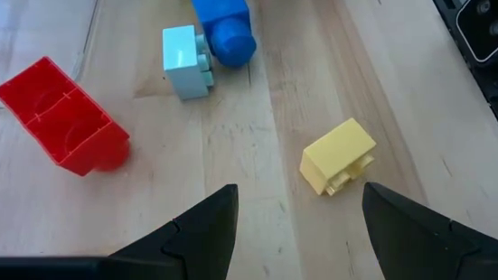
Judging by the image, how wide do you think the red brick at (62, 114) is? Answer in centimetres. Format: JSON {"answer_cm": 3}
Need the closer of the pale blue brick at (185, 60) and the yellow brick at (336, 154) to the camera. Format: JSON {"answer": "yellow brick"}
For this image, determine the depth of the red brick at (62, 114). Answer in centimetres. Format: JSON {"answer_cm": 15}
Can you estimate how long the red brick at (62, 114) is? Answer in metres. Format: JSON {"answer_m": 0.07}
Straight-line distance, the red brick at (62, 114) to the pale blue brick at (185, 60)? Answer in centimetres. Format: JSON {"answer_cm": 7}
